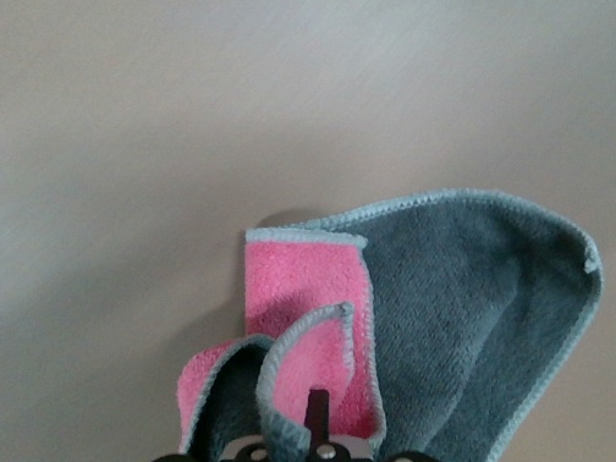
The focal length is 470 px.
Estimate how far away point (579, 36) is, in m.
0.192
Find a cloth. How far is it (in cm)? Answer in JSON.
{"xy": [435, 308], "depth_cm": 18.4}
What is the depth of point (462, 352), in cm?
17.9
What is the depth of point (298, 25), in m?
0.176
